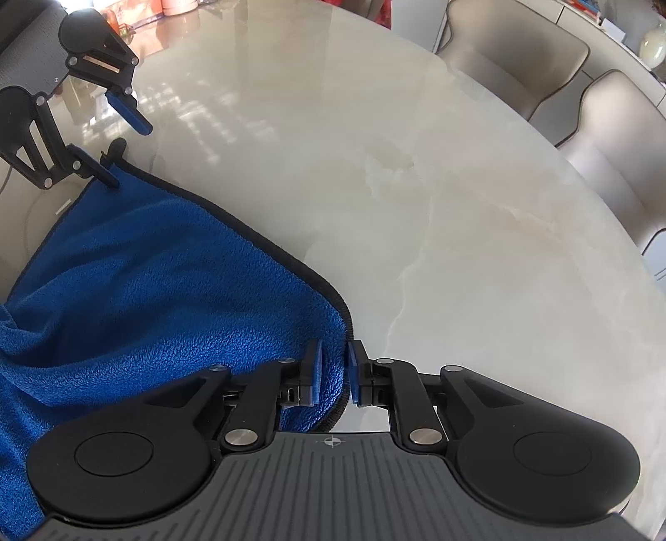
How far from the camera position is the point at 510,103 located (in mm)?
670

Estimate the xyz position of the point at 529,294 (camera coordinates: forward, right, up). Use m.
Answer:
(0.202, 0.146, -0.014)

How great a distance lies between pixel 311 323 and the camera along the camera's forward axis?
0.162 meters

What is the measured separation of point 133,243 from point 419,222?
20.8 centimetres

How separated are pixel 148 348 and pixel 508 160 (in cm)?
34.4

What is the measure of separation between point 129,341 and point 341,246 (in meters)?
0.145

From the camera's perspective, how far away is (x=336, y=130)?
10.15 inches

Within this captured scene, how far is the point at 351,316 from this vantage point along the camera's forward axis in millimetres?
185

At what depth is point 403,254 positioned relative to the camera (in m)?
0.206

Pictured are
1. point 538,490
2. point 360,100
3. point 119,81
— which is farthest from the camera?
point 360,100

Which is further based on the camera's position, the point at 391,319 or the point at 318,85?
the point at 318,85

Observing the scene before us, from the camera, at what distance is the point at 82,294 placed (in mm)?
153

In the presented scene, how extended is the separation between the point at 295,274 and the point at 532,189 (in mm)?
244

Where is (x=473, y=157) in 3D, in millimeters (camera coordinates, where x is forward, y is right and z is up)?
(264, 132, 114)

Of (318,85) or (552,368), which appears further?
(318,85)

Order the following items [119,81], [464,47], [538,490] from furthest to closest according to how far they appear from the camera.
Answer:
[464,47]
[119,81]
[538,490]

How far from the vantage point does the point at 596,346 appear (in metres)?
0.187

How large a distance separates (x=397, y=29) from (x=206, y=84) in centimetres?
121.2

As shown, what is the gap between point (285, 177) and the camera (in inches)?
8.91

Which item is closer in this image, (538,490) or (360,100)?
(538,490)

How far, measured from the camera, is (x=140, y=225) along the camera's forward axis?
0.192m

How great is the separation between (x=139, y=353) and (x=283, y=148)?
0.189 meters

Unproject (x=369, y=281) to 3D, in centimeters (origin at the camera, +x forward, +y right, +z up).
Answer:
(19.6, 2.1, -0.3)
